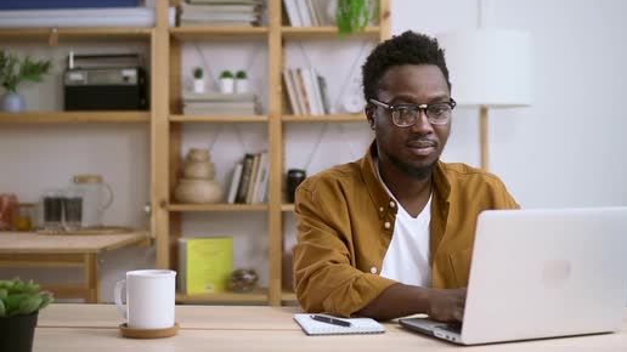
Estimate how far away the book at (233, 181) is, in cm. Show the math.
Edge pixels: (239, 162), (229, 204)
Physical span ≈ 19.9 cm
Span in pixels = √((239 - 229)² + (204 - 162)²) = 43 px
Focal length ≈ 800 px
Distance = focal length · physical span / span in pixels = 800 · 19.9 / 43 = 370.2 cm
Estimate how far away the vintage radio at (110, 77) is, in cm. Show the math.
Edge pixels: (62, 81), (148, 81)
Physical span ≈ 39.6 cm
Span in pixels = 148 - 62 = 86 px
Distance = focal length · physical span / span in pixels = 800 · 39.6 / 86 = 368.4 cm
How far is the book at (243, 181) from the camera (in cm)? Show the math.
Edge pixels: (249, 153), (239, 203)
Physical span ≈ 23.9 cm
Span in pixels = √((249 - 239)² + (203 - 153)²) = 51 px
Distance = focal length · physical span / span in pixels = 800 · 23.9 / 51 = 374.9 cm
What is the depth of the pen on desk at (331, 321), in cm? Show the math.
Edge pixels: (311, 316), (351, 324)
Physical span ≈ 7.8 cm
Span in pixels = √((351 - 311)² + (324 - 316)²) = 41 px
Distance = focal length · physical span / span in pixels = 800 · 7.8 / 41 = 152.2 cm
